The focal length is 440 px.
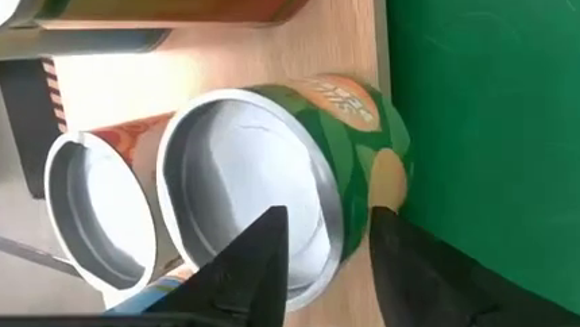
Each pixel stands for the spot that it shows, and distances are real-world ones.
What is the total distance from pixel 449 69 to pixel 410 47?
0.058 ft

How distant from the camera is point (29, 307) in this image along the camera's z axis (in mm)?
2173

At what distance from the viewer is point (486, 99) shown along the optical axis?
6.50 inches

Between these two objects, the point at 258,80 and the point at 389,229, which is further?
the point at 258,80

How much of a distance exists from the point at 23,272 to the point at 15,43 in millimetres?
2381

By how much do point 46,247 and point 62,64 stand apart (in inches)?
78.80

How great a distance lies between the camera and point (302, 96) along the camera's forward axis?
11.9cm

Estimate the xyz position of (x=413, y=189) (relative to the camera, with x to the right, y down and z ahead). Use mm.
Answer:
(53, 11, 189)

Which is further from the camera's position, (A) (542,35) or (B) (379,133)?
(A) (542,35)

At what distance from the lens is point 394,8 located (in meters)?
0.17

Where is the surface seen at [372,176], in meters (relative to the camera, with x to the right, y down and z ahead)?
(0.023, 0.003, 0.121)

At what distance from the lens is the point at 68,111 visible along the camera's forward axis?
24.8 centimetres

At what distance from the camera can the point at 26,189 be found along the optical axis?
192.0 centimetres

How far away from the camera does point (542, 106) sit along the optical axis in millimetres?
156

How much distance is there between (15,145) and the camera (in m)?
1.92

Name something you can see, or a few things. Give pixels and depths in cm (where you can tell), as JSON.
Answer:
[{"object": "green-sided can", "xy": [261, 206]}, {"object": "pale wooden shelf", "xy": [360, 24], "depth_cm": 14.5}]

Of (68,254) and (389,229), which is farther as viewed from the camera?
(68,254)
